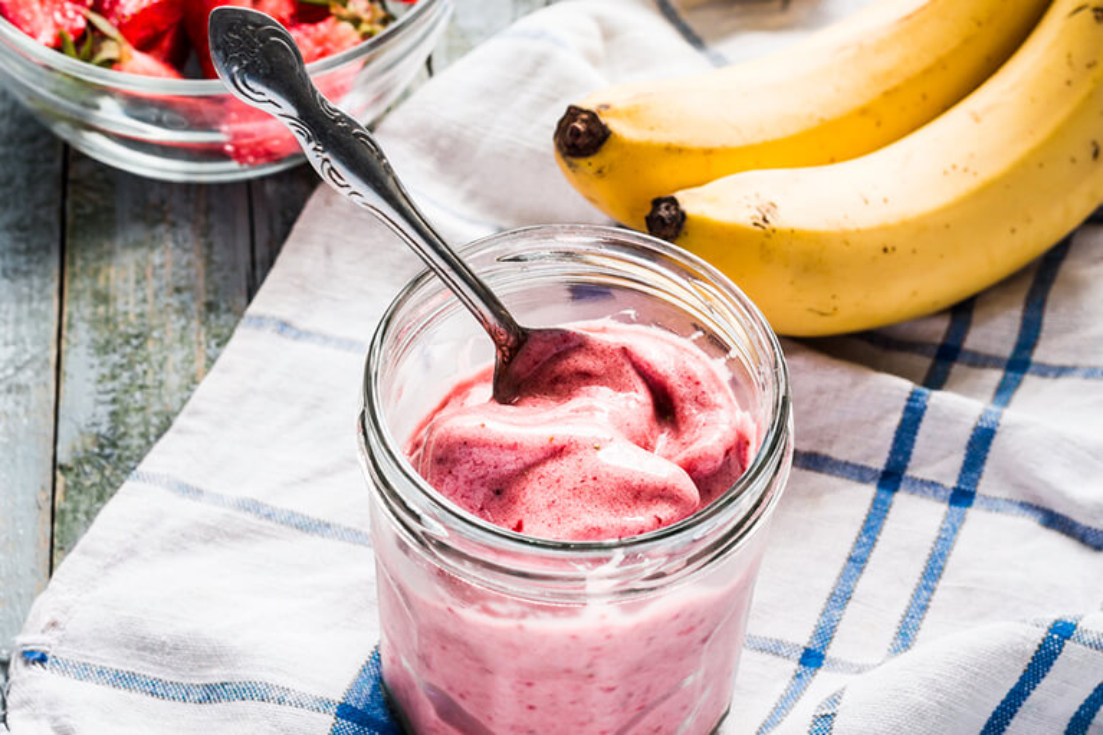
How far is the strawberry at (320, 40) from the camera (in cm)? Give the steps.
Endpoints: (296, 46), (353, 27)
Real size ≈ 1.9 cm
Size in pixels = √((353 − 296)² + (46 − 27)²) = 60 px
Focal length ≈ 2310 px
Depth = focal length × real size ÷ size in pixels = 2310 × 1.9 ÷ 60 = 73.2 cm
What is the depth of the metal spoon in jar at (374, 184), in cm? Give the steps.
Endpoints: (209, 25), (544, 376)
Real size ≈ 11.3 cm
Size in pixels = √((544 − 209)² + (376 − 25)²) = 485 px
Depth = focal length × real size ÷ size in pixels = 2310 × 11.3 ÷ 485 = 53.8 cm
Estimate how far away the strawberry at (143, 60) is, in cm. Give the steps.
Endpoints: (119, 52), (182, 79)
Real size ≈ 2.1 cm
Size in pixels = √((182 − 119)² + (79 − 52)²) = 69 px
Depth = focal length × real size ÷ size in pixels = 2310 × 2.1 ÷ 69 = 70.3 cm
